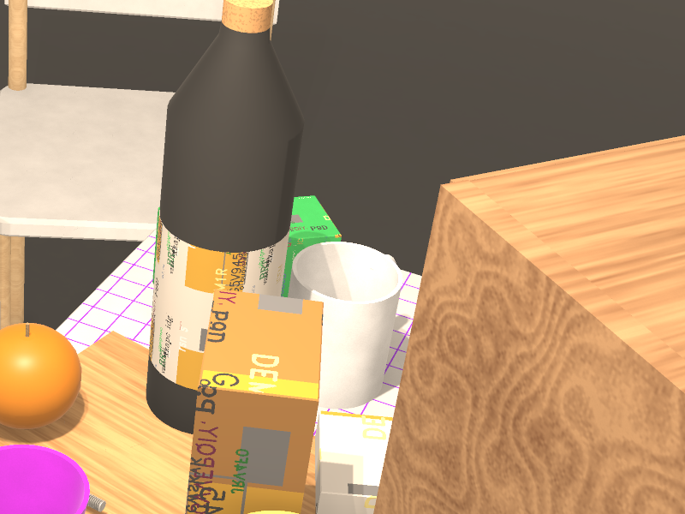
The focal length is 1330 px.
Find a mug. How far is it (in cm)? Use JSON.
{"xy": [348, 322], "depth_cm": 94.3}
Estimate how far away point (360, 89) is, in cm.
335.3
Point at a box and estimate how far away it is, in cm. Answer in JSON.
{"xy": [348, 461], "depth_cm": 89.6}
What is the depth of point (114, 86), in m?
3.18
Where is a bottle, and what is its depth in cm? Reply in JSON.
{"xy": [220, 198], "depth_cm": 83.4}
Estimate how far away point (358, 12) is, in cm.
378.0
